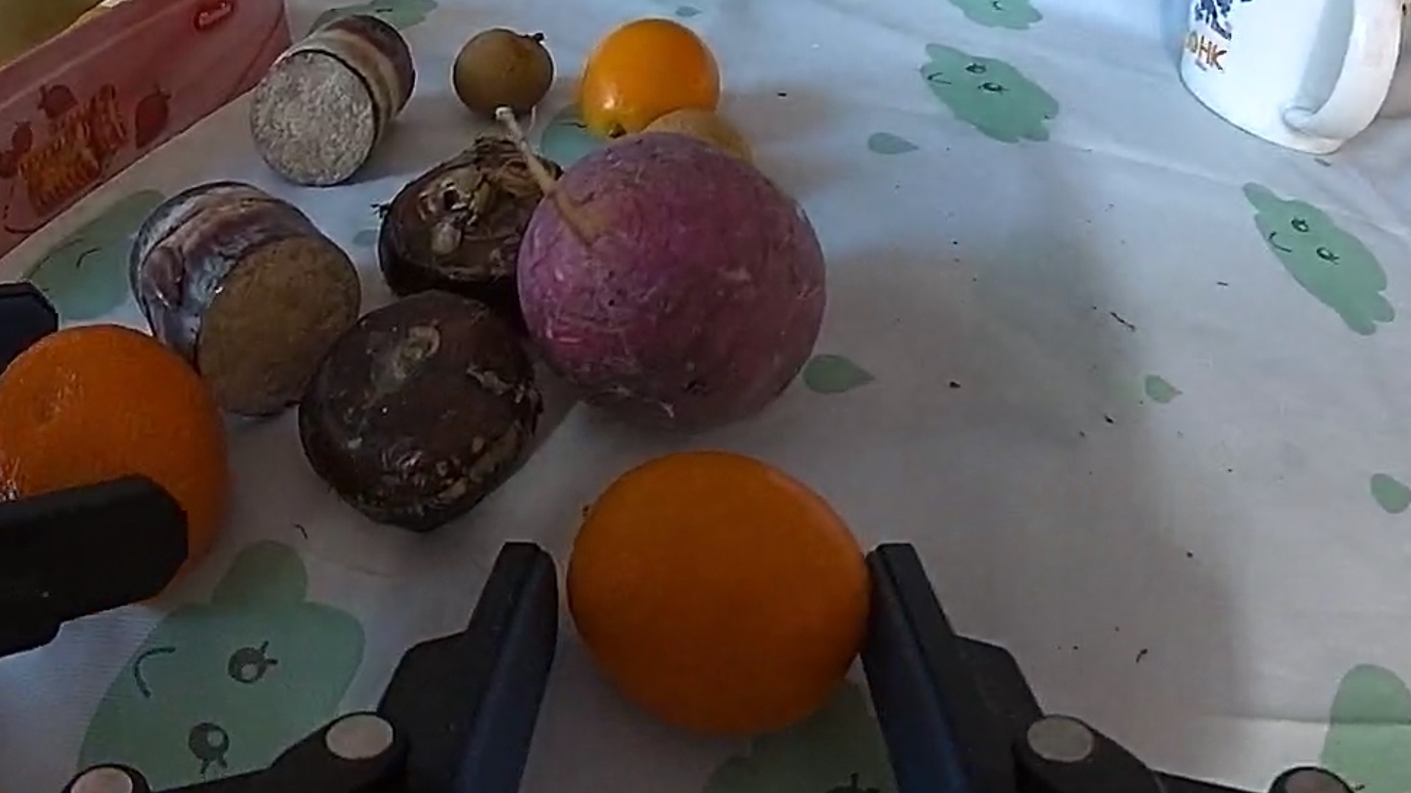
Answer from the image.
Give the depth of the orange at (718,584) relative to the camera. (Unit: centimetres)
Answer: 10.1 cm
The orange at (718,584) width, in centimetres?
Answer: 3.7 cm
